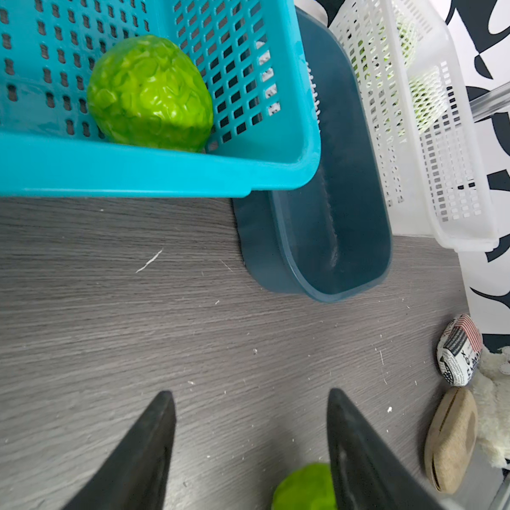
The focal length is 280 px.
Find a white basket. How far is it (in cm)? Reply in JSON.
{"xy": [432, 209], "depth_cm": 27.0}
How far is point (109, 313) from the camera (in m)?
0.179
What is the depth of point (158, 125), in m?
0.160
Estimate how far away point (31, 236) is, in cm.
16.1
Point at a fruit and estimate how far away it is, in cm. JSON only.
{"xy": [148, 96], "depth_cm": 15.1}
